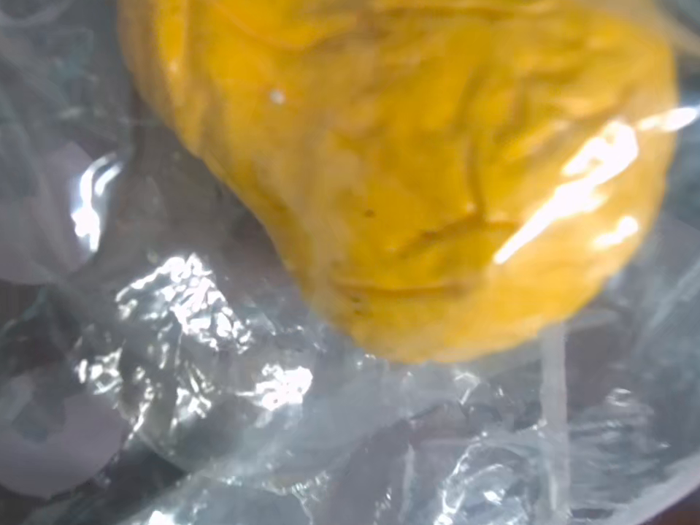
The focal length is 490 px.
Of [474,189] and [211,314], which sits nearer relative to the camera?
[474,189]

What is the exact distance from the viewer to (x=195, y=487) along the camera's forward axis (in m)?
0.11

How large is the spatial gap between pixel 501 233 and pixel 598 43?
0.082ft

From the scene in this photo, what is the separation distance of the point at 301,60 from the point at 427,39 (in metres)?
0.02

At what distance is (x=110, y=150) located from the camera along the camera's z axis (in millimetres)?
87

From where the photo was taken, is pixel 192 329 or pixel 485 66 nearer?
pixel 485 66

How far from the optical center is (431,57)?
6.6 cm

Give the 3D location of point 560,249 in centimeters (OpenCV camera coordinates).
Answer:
(2.7, -0.1, 7.2)

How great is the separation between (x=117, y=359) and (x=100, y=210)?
2.9cm

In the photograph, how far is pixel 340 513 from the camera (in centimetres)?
13.9

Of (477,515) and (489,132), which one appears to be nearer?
(489,132)

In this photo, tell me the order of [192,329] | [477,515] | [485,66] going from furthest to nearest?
[477,515], [192,329], [485,66]

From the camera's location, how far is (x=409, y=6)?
6.6 cm

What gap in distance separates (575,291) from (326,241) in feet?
0.12

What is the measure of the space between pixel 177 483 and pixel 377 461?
62 millimetres

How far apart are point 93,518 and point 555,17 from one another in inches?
4.51

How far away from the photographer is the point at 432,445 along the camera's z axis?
160 mm

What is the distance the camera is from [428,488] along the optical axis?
162mm

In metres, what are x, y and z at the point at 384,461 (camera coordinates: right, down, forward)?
(0.009, 0.055, 0.148)

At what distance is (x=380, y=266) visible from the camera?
0.07 m

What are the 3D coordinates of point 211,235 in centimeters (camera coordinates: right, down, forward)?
(-3.0, -0.5, 10.2)

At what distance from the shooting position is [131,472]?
98 mm

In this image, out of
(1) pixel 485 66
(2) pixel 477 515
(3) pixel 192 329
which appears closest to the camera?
(1) pixel 485 66
